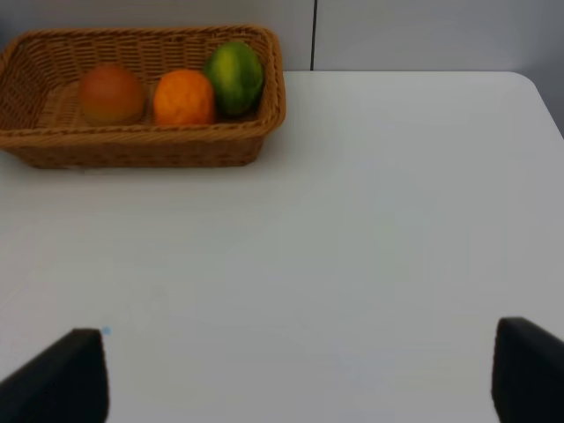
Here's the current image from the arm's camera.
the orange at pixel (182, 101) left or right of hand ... left
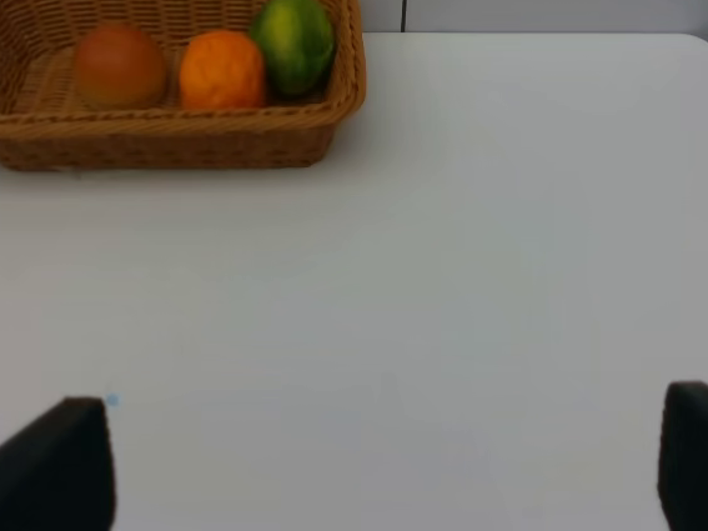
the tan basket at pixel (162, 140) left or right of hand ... left
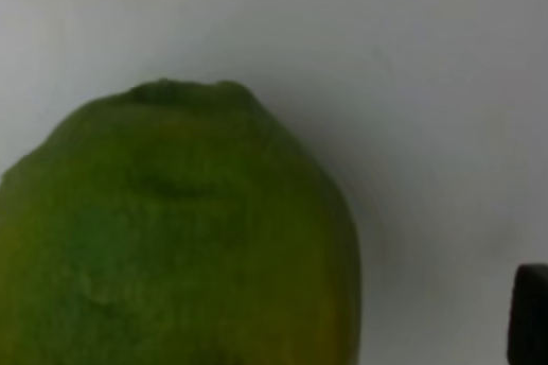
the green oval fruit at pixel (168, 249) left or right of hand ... left
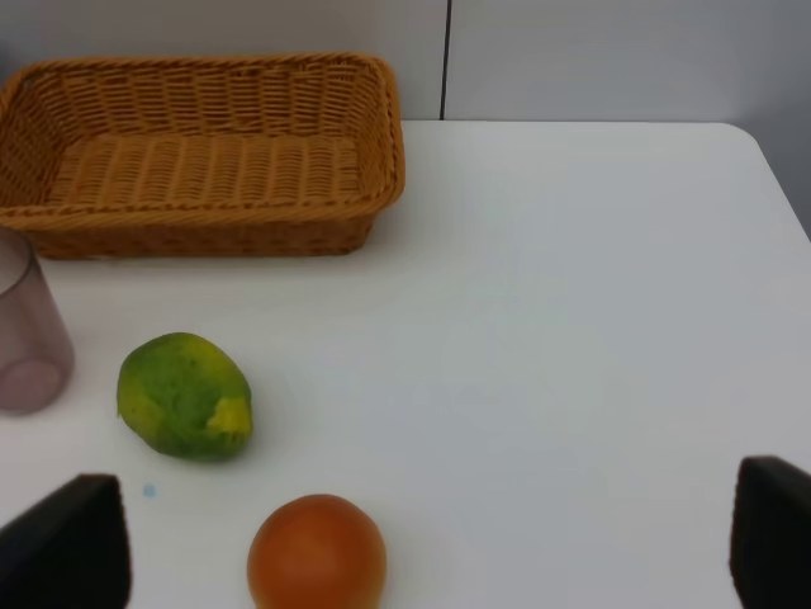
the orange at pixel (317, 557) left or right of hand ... left
